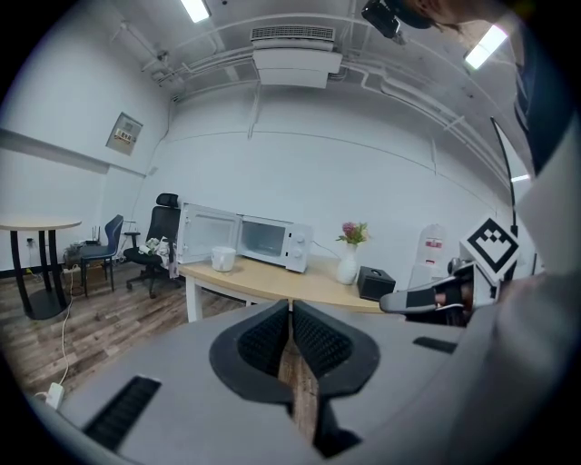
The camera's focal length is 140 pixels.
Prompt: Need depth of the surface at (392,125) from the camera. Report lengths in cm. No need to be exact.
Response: 139 centimetres

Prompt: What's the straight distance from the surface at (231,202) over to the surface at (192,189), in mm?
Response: 647 millimetres

